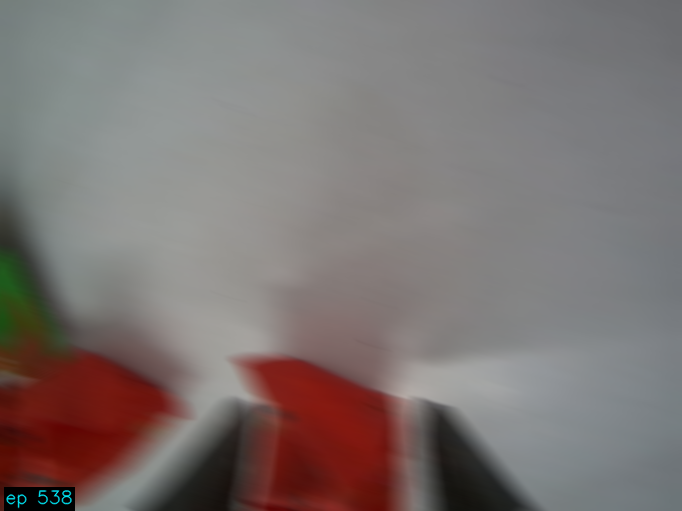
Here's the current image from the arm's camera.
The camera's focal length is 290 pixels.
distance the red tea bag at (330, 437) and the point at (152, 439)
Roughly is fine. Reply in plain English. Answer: Just about 4 in.
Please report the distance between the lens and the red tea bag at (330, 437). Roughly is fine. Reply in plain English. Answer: It's roughly 3 in from the lens.
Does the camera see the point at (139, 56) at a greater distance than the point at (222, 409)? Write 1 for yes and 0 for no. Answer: 0
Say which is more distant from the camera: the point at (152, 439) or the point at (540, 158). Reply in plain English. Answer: The point at (152, 439) lies farther out.
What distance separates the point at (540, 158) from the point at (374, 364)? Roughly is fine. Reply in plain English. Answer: My estimate is 3 in.
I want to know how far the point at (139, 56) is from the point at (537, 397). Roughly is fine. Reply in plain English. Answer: That's roughly 7 in.
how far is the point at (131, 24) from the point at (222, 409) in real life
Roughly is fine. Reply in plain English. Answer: Around 6 in, point to point.
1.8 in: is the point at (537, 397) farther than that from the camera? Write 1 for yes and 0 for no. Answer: 1
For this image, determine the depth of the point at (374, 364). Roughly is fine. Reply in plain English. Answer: Maybe 4 in.
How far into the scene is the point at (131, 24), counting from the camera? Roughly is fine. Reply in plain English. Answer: I'd estimate 4 in.
